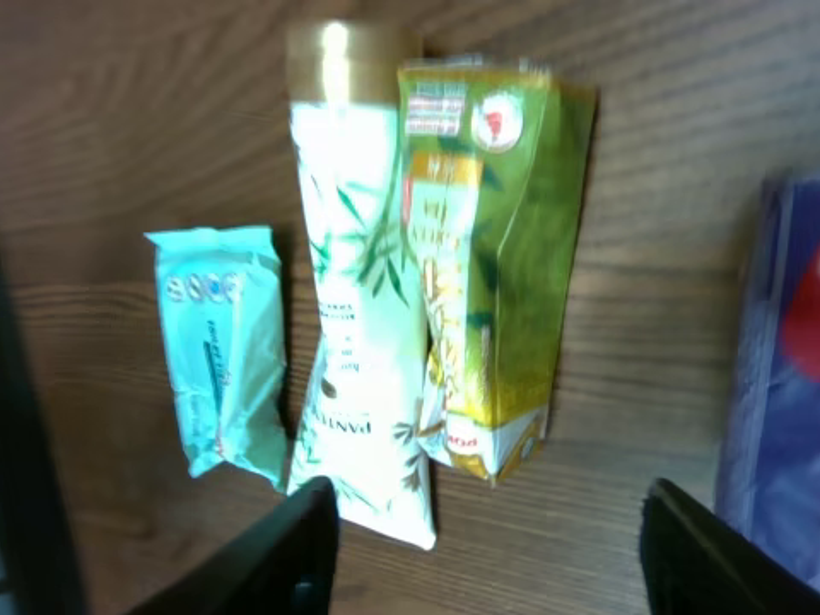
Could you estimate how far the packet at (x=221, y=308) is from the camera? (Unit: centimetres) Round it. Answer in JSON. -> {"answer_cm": 26}
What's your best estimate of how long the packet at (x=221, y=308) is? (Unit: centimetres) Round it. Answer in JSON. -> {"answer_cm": 11}
